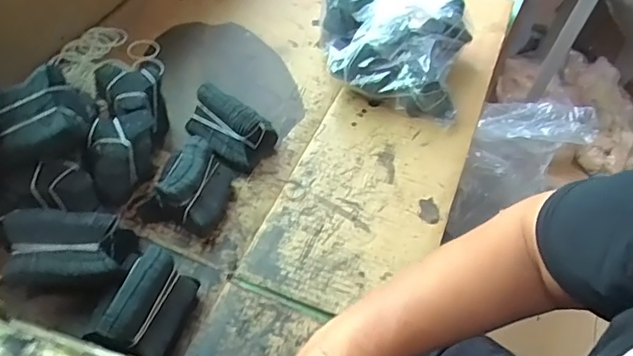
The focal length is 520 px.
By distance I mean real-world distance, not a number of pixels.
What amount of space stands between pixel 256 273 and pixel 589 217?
0.33 metres

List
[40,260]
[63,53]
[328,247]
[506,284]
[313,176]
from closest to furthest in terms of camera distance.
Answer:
[506,284] < [40,260] < [328,247] < [313,176] < [63,53]

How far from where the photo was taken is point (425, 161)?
0.66 meters

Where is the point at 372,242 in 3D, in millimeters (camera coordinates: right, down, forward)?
(64, 73, 581)

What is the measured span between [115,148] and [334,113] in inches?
11.68

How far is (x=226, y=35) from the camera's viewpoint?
0.80m

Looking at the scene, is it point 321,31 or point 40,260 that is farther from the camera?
point 321,31

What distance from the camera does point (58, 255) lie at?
1.596 ft

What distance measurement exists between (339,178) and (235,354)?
0.799 feet

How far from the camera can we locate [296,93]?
28.56 inches

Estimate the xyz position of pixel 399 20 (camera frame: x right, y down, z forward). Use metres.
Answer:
(0.110, -0.208, 0.685)

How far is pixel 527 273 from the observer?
39.1cm

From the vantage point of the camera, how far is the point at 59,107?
1.607 feet

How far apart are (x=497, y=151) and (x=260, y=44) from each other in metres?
0.38

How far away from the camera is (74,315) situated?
0.51 meters

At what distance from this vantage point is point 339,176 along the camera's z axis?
0.64 m

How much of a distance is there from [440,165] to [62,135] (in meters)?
0.42

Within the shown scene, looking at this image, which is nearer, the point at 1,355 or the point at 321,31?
the point at 1,355

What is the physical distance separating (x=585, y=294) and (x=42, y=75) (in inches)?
19.41

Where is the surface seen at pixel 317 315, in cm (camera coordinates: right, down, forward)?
(0.2, 14.1, 53.6)

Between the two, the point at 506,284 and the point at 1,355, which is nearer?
the point at 1,355

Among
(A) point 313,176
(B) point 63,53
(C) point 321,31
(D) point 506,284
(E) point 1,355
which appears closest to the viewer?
(E) point 1,355

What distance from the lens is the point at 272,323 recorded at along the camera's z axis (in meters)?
0.52
